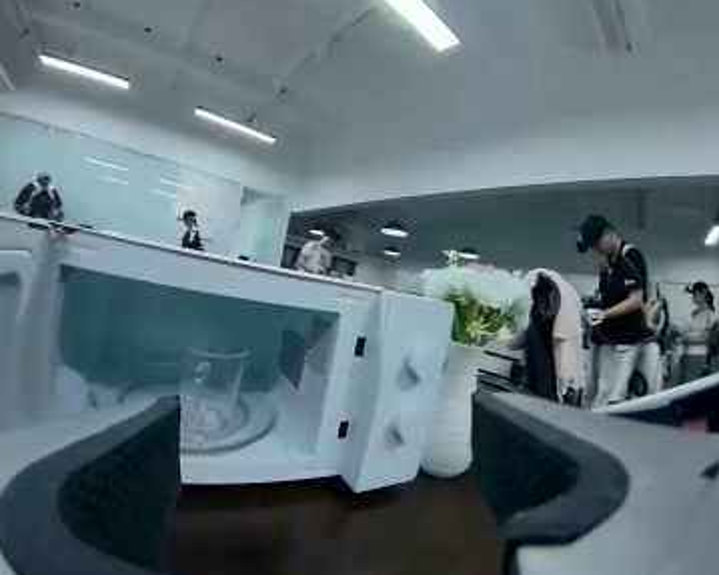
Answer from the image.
**What's the camera depth reading for point (431,25)?**
1.64 m

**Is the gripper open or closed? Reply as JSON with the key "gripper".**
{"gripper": "open"}

**Between point (243,469) and point (459,443), which is further from where the shot was taken?**
point (459,443)

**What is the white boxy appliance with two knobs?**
It is a microwave oven.

**Give me the range from the camera to the cup at pixel (215,389).**
0.33 m

**Estimate depth: point (301,179).**
5.80 m

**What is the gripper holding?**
Nothing

